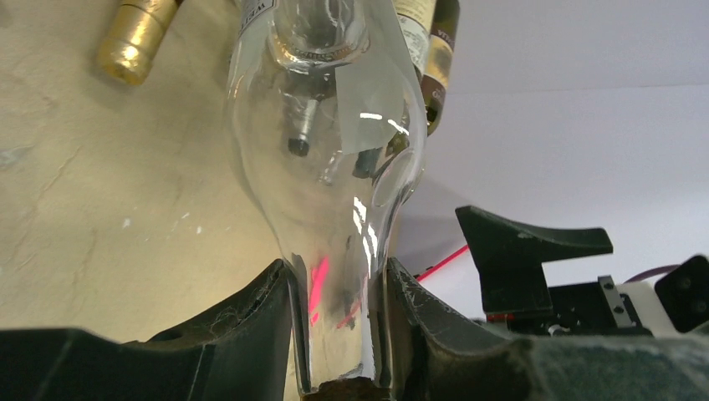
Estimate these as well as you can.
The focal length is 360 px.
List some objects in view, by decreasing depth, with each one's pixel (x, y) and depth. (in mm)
wine bottle: [435, 83], 429 mm
wine bottle: [135, 35], 225 mm

